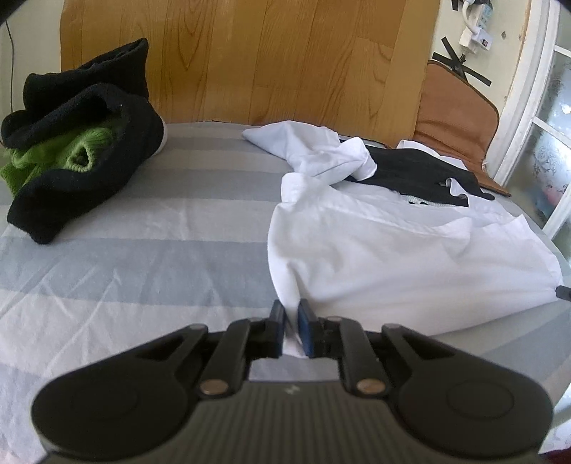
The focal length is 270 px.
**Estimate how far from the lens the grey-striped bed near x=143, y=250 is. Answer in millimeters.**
187

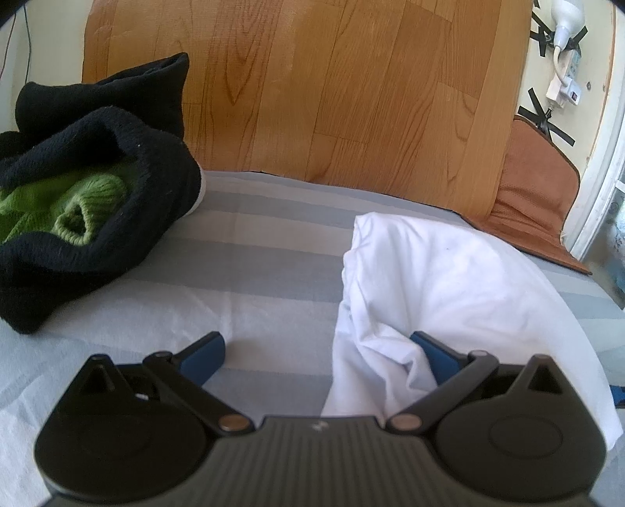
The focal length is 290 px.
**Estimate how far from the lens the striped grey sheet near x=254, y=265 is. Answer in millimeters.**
216

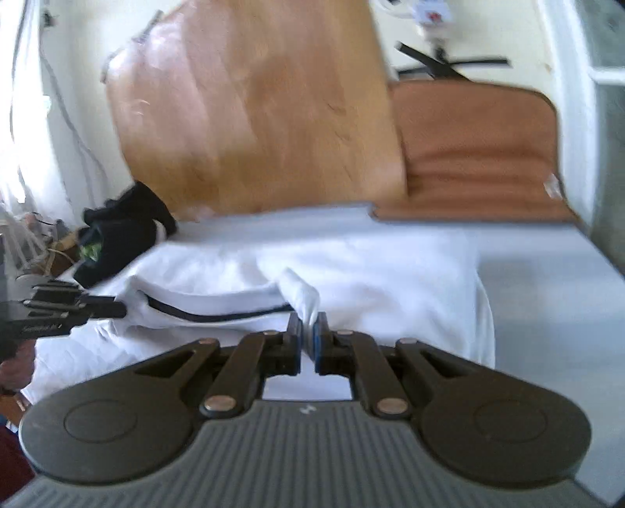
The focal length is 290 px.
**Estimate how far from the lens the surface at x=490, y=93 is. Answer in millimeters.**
336

